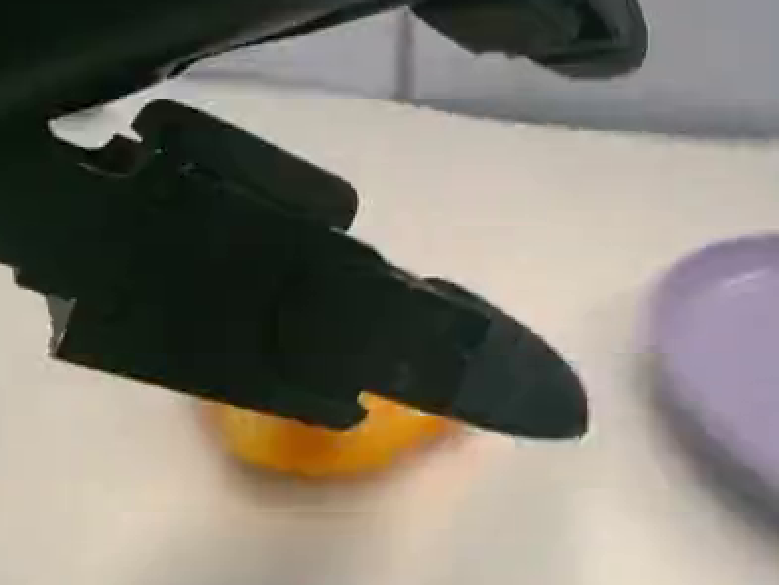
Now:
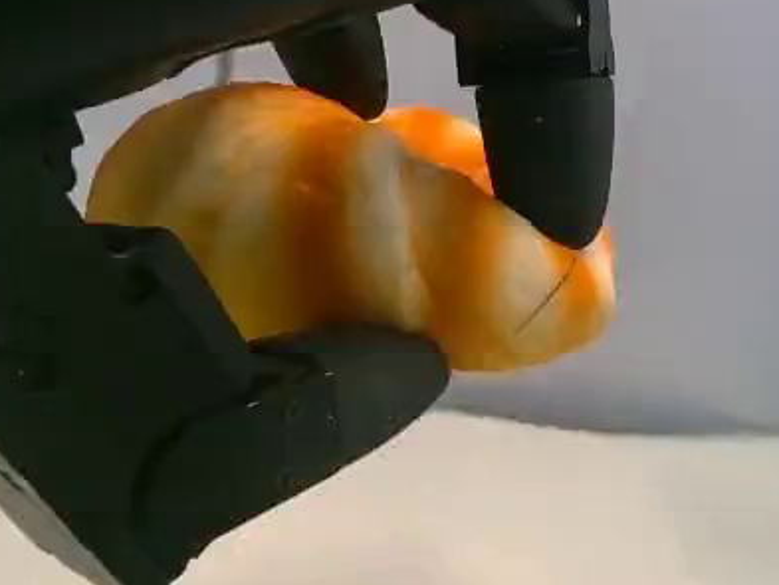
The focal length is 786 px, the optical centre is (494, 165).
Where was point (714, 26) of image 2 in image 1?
out of view
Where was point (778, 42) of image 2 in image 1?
out of view
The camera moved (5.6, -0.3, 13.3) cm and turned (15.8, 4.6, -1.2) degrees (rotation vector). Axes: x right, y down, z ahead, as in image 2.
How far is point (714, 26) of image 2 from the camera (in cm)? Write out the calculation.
Match in image 1: out of view, so can't triangulate
Depth by eye ≈ 42.6 cm
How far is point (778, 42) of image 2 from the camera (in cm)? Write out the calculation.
Match in image 1: out of view, so can't triangulate
Depth by eye ≈ 42.8 cm
